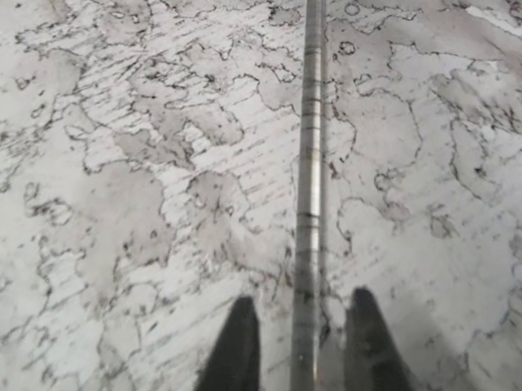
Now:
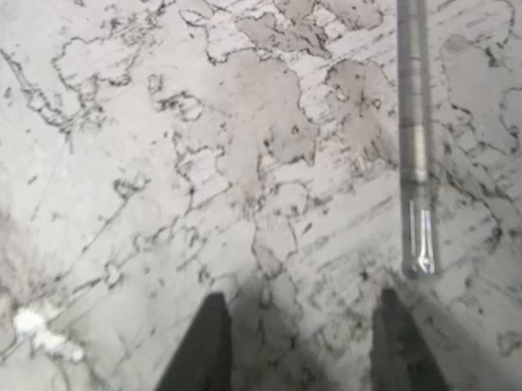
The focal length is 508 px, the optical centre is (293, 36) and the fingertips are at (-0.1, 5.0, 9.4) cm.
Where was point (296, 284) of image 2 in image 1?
[135, 382]
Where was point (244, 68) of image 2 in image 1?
[115, 177]
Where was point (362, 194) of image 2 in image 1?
[207, 295]
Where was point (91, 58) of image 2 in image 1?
out of view
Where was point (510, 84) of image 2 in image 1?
[348, 194]
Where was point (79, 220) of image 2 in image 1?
out of view
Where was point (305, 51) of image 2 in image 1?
[171, 163]
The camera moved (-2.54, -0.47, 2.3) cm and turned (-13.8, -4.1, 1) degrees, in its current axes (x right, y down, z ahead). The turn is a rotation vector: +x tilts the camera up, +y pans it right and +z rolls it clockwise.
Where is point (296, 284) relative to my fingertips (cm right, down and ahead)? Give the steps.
Match in image 1: (135, 382)
Lens distortion: small
With the camera's turn undone = (135, 382) rotated by (13.8, 4.1, -1) degrees = (194, 223)
Parallax in x = 194 - 296 = -102 px
Pixels from centre = 194 - 293 = -99 px
Depth = (focal length · move right - pixels from centre · move ahead) / parallax = (508 · (-2.54) - (-99) · 2.3) / (-102) = (-1290.32 - (-227.7)) / (-102) = -1062.62 / (-102) = 10.4 cm
Right of the camera ≈ 0.1 cm
Down from the camera ≈ 4.8 cm
From the fingertips = (right, down, depth) - fingertips = (0.1, 4.8, 10.4) - (-0.1, 5.0, 9.4) = (0.2, -0.2, 1.0) cm
Would closing now pinch that exact spot? maybe
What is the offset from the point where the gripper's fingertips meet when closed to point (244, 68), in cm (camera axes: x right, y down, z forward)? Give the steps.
Match in image 1: (115, 177)
Lens distortion: small
With the camera's turn undone = (115, 177) rotated by (13.8, 4.1, -1) degrees = (162, 52)
Parallax in x = 162 - 244 = -82 px
Pixels from centre = 162 - 293 = -131 px
Depth = (focal length · move right - pixels from centre · move ahead) / parallax = (508 · (-2.54) - (-131) · 2.3) / (-82) = (-1290.32 - (-301.3)) / (-82) = -989.02 / (-82) = 12.1 cm
Right of the camera = (x - centre x) · depth / focal length = (244 - 293) · 12.1 / 508 = -1.2 cm
Down from the camera = (y - centre y) · depth / focal length = (68 - 36) · 12.1 / 508 = 0.8 cm
From the fingertips = (right, down, depth) - fingertips = (-1.2, 0.8, 12.1) - (-0.1, 5.0, 9.4) = (-1.1, -4.2, 2.7) cm
Would closing now pinch that exact spot? no
